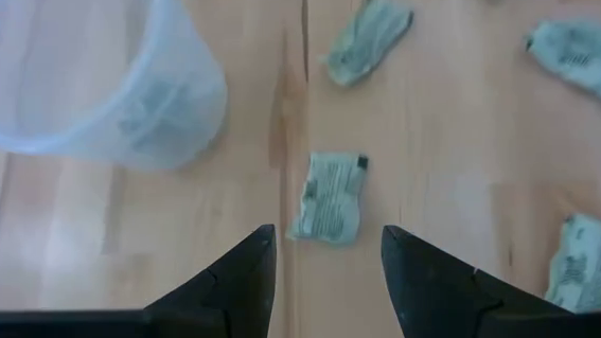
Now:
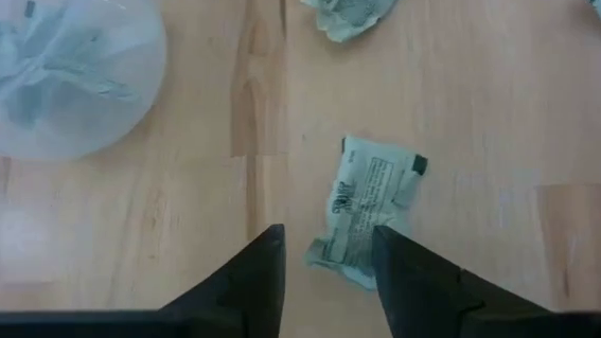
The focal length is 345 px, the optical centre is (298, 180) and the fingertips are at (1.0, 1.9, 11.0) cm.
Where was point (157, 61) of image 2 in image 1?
[220, 101]
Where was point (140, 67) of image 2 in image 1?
[209, 105]
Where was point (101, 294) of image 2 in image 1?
[183, 265]
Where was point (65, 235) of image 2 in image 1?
[161, 222]
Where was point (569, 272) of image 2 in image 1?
[513, 247]
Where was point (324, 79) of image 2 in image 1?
[334, 112]
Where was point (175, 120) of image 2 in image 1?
[232, 143]
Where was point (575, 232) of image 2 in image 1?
[517, 216]
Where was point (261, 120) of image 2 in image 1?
[290, 143]
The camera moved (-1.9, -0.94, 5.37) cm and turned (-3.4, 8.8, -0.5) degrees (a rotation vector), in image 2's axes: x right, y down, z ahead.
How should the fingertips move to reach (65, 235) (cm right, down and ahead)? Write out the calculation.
Match in image 1: (161, 222)
Lens distortion: small
Corrected for the turn = (161, 222) rotated by (3.4, -8.8, 0.5) degrees = (96, 202)
Disparity in y = 202 - 235 = -33 px
Pixels from centre = 202 - 180 = 22 px
Depth = (focal length * move down - pixels from centre * move ahead) / disparity = (345 * (-0.94) - 22 * 5.37) / (-33) = (-324.3 - 118.14) / (-33) = -442.44 / (-33) = 13.4 cm
Right of the camera: about -9.2 cm
Down from the camera: about 2.2 cm
Offset = (right, down, depth) - fingertips = (-9.2, 2.2, 13.4) - (1.0, 1.9, 11.0) = (-10.2, 0.3, 2.4) cm
Between the fingers? no
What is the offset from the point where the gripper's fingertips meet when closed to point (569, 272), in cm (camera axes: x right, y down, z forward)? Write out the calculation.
Match in image 1: (513, 247)
Lens distortion: small
Corrected for the turn = (513, 247) rotated by (3.4, -8.8, 0.5) degrees = (443, 223)
Disparity in x = 443 - 569 = -126 px
Pixels from centre = 443 - 298 = 145 px
Depth = (focal length * move right - pixels from centre * move ahead) / disparity = (345 * (-1.9) - 145 * 5.37) / (-126) = (-655.5 - 778.65) / (-126) = -1434.15 / (-126) = 11.4 cm
Right of the camera: about 9.1 cm
Down from the camera: about 3.1 cm
Offset = (right, down, depth) - fingertips = (9.1, 3.1, 11.4) - (1.0, 1.9, 11.0) = (8.1, 1.2, 0.4) cm
Between the fingers? no
